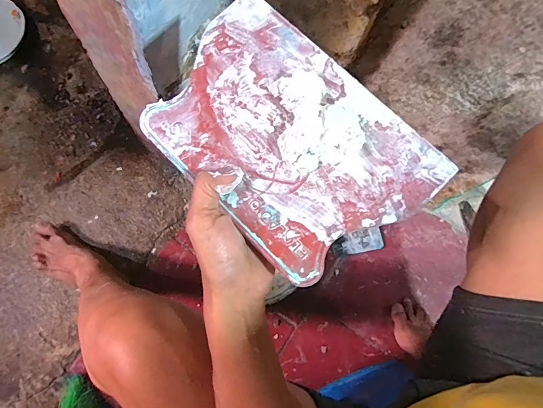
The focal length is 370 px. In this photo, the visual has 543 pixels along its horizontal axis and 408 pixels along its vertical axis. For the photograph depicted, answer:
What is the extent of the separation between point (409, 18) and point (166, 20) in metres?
0.289

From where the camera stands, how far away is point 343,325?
27.85 inches

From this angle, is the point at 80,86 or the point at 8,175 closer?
the point at 8,175

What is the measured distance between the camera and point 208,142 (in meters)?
0.271

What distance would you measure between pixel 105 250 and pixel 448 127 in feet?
2.046

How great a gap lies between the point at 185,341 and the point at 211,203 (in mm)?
117

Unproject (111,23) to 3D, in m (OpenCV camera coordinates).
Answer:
(-0.171, -0.192, 0.372)

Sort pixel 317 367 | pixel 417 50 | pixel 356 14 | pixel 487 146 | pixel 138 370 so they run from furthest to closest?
pixel 317 367
pixel 487 146
pixel 417 50
pixel 356 14
pixel 138 370

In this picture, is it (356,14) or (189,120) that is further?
(356,14)

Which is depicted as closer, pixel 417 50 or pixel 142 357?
pixel 142 357

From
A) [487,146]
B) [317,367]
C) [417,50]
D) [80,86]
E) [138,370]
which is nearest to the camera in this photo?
[138,370]

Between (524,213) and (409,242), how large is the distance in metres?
0.346

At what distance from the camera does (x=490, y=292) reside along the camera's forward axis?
444 millimetres

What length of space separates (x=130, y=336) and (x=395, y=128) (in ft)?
0.831

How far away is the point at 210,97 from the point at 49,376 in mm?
597

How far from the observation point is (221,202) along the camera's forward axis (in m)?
0.264

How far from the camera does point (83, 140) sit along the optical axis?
78.0 cm

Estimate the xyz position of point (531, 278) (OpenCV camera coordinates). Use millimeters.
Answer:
(274, 79, 418)

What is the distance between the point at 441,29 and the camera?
17.62 inches

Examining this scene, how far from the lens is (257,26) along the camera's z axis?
0.289m

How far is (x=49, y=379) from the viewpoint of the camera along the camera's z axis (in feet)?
1.944

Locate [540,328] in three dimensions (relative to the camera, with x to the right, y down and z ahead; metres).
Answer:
(0.280, 0.131, 0.415)

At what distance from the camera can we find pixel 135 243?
696 millimetres
